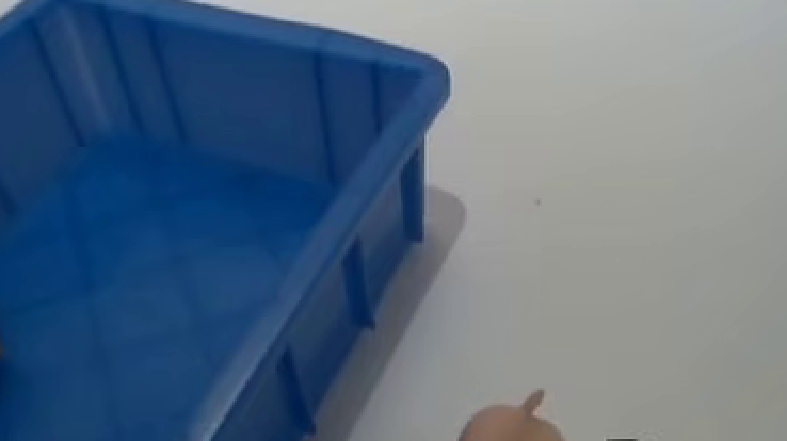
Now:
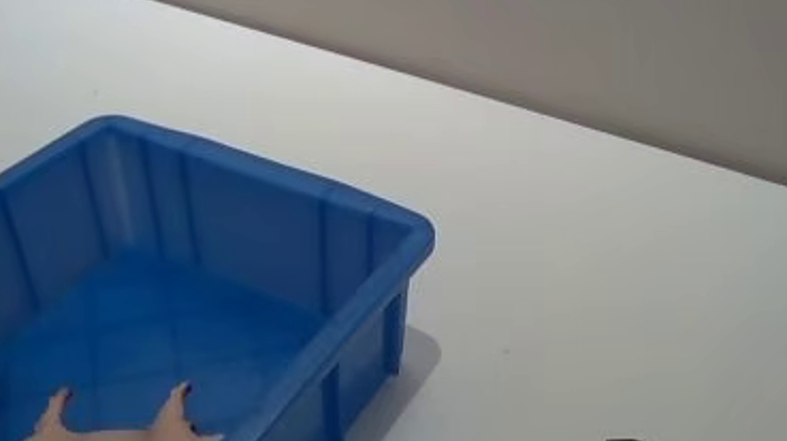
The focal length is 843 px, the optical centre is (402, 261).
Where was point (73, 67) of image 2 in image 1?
out of view
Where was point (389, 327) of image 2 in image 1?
[408, 188]
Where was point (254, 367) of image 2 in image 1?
[263, 250]
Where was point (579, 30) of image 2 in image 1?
out of view
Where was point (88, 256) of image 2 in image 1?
[63, 148]
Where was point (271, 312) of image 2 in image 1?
[274, 187]
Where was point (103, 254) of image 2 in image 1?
[79, 144]
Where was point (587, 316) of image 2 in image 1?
[624, 155]
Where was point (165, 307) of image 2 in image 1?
[156, 195]
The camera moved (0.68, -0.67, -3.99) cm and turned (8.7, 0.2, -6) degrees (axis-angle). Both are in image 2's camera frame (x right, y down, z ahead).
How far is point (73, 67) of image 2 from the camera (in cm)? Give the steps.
Match in image 1: out of view, so can't triangulate
Depth ≈ 58.1 cm
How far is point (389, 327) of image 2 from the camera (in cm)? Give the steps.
Match in image 1: (408, 188)
Lens distortion: small
With the camera's turn undone = (408, 188) rotated by (-8.7, -0.2, 6) degrees = (406, 317)
Disparity in x = 406 - 389 = 17 px
Pixels from centre = 406 - 402 = 4 px
Depth = (focal length · move right - pixels from centre · move ahead) / disparity = (843 · 0.68 - 4 · (-3.99)) / 17 = (573.24 - (-15.96)) / 17 = 589.2 / 17 = 34.7 cm
